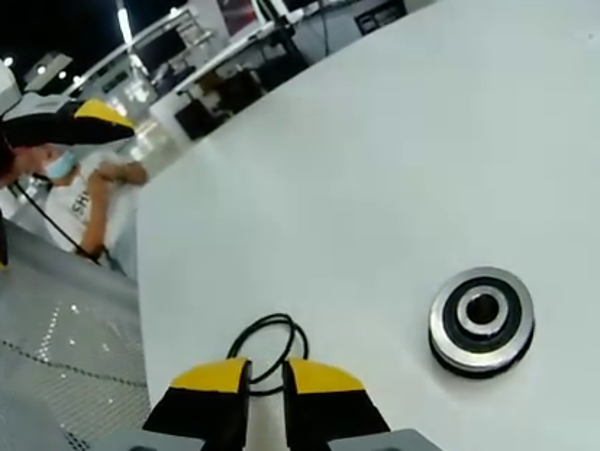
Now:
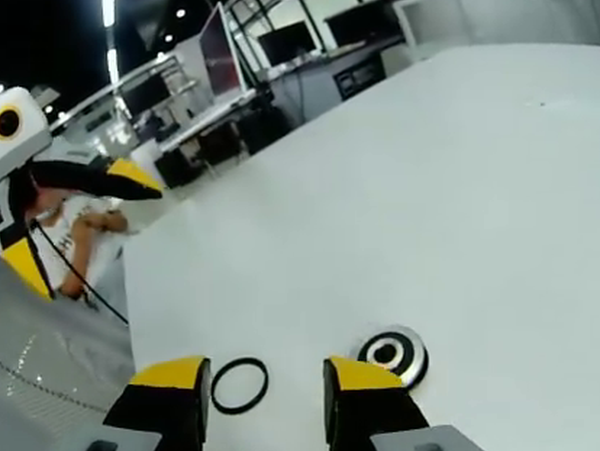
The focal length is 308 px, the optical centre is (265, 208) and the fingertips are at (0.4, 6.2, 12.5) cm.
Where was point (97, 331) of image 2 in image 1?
[101, 291]
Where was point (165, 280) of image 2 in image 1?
[177, 228]
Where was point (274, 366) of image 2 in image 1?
[313, 328]
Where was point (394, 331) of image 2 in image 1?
[490, 277]
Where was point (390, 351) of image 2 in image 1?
[489, 306]
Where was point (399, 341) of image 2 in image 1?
[500, 291]
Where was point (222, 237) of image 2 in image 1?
[240, 175]
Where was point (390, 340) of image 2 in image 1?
[488, 288]
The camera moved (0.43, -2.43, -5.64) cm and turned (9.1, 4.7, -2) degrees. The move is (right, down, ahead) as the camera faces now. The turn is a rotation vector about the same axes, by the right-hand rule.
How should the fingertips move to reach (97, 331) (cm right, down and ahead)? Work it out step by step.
Same point in image 1: (101, 291)
Lens distortion: too large to triangulate
Depth ≈ 28.2 cm
Right of the camera ≈ -18.3 cm
Down from the camera ≈ 13.5 cm
Offset = (right, down, depth) - fingertips = (-18.3, 13.5, 28.2) - (0.4, 6.2, 12.5) = (-18.7, 7.3, 15.7) cm
Between the fingers? no
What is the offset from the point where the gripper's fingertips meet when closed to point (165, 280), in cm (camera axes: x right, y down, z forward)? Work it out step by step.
Same point in image 1: (177, 228)
Lens distortion: too large to triangulate
Depth ≈ 35.5 cm
Right of the camera ≈ -12.1 cm
Down from the camera ≈ 8.8 cm
Offset = (right, down, depth) - fingertips = (-12.1, 8.8, 35.5) - (0.4, 6.2, 12.5) = (-12.5, 2.6, 23.0) cm
Between the fingers? no
